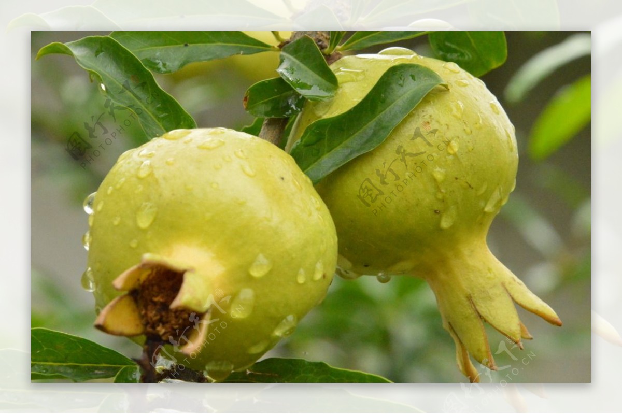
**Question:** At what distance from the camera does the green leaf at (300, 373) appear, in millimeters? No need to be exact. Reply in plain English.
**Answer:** That's 330mm.

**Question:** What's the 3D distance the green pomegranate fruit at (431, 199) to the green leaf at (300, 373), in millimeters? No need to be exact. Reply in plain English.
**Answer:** About 78mm.

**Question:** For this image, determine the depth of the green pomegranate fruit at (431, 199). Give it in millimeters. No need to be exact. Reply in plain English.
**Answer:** Somewhere near 284mm.

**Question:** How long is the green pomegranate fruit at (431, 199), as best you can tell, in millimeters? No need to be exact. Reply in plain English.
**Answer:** Best guess, 90mm.

